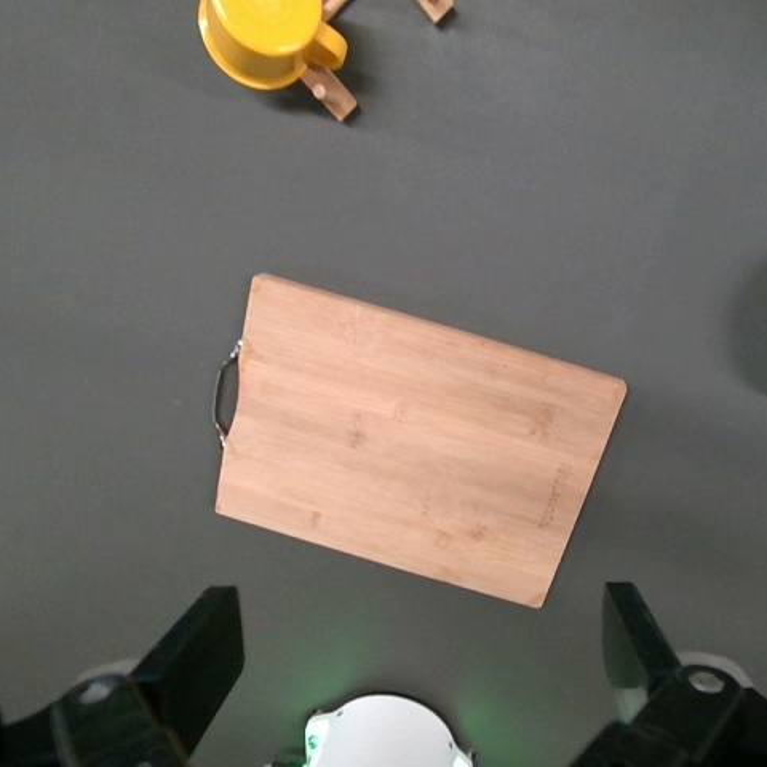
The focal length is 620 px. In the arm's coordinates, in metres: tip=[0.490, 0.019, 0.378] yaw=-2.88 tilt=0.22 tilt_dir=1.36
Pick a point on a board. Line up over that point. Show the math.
Board: at (413, 440)
Going straight down, the gripper lands at: (495, 336)
Gap right in the image: about -0.075 m
Gap up in the image: about -0.093 m
Image right, in the arm's axes = (cos(yaw), sin(yaw)) = (cos(-2.88), sin(-2.88)) = (-0.966, -0.259)
Image up, in the arm's axes = (-sin(yaw), cos(yaw)) = (0.259, -0.966)
Move = gap right * image right + gap up * image up = -0.075 * (-0.966, -0.259) + (-0.093) * (0.259, -0.966) = (0.048, 0.109) m
Target = tip + move = (0.490, 0.019) + (0.048, 0.109) = (0.538, 0.128) m
Length of the move = sqrt(0.048^2 + 0.109^2) = 0.119 m
Lined up to begin with (within 0.02 m)? 0.119 >= 0.02, so no
